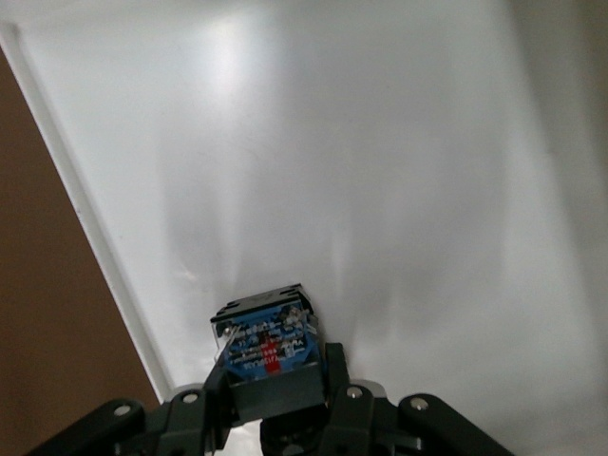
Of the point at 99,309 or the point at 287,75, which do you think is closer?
the point at 287,75

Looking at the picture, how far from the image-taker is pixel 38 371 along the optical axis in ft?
0.654

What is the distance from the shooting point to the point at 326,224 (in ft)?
0.562

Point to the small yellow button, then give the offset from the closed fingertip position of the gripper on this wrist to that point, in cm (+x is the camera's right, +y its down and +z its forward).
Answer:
[266, 343], offset (-0.4, -1.8, -2.8)

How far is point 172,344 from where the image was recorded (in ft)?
0.608

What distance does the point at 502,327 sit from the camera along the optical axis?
0.589ft

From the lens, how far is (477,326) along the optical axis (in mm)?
180

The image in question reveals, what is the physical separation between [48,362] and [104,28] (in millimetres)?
173

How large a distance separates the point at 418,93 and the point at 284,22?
0.214ft

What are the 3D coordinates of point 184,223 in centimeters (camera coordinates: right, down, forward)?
(-5.7, -0.3, 17.3)

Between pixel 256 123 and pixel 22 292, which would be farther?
pixel 22 292

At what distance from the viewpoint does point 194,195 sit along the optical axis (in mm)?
170

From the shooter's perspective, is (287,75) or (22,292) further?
(22,292)

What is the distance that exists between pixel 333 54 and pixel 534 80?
88mm

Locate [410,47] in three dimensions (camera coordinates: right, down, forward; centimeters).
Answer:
(4.5, -7.9, 15.7)

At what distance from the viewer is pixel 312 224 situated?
6.75 inches

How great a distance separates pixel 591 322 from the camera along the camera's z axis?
0.178 metres

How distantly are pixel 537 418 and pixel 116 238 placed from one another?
0.231 m
